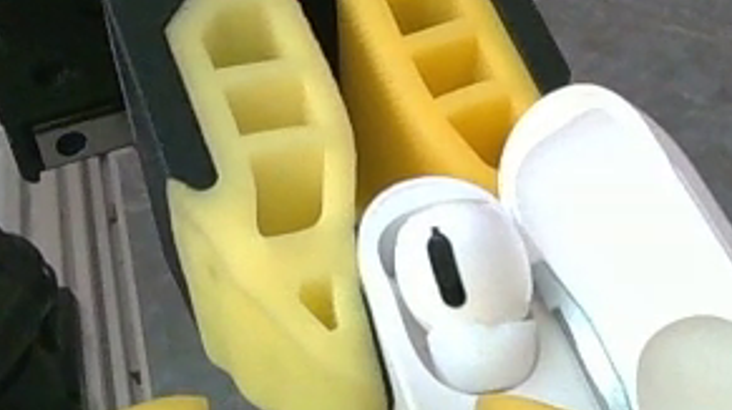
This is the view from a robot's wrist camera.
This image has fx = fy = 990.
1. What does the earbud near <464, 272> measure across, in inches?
0.6in.
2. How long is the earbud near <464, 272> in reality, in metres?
0.021m.
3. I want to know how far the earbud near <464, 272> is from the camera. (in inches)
4.2in.
